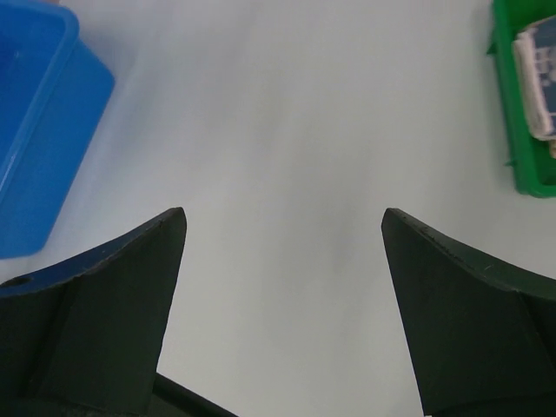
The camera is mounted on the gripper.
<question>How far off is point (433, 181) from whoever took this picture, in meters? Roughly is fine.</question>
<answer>0.36 m</answer>
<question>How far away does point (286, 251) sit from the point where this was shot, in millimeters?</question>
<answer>379 mm</answer>
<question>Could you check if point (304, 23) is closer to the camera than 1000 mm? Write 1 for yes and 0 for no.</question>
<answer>1</answer>
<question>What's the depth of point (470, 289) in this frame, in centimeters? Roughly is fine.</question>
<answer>8 cm</answer>
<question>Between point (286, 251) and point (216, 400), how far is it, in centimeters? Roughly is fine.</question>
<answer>18 cm</answer>
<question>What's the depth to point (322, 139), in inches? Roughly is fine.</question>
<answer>16 in</answer>
